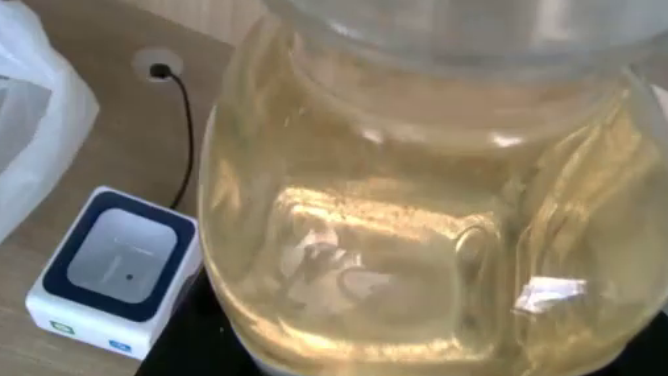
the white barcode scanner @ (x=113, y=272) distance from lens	33.1 centimeters
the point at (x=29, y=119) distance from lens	41.4 centimeters
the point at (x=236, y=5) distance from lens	51.6 centimeters
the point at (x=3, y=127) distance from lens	41.4 centimeters
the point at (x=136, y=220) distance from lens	35.1 centimeters
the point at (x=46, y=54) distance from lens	37.9 centimeters
